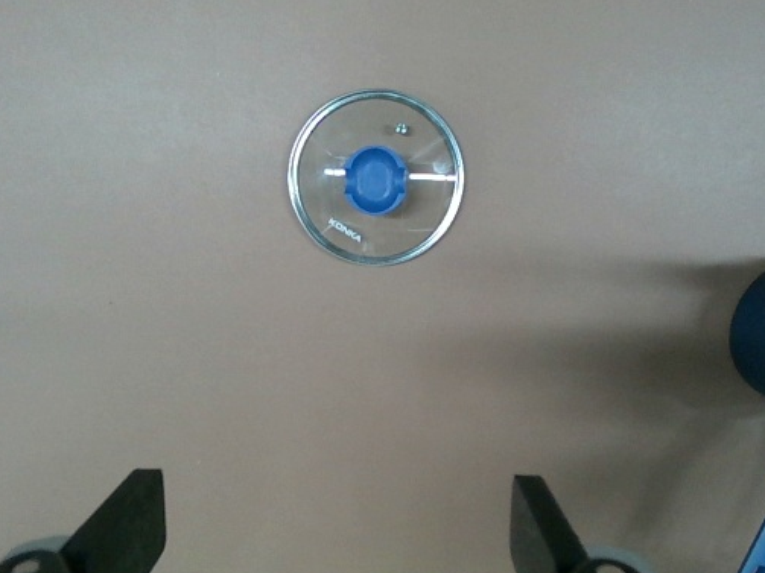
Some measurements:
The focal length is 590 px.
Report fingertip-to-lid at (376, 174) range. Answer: Distance from the fingertips to the lid at (376, 174): 39.9 cm.
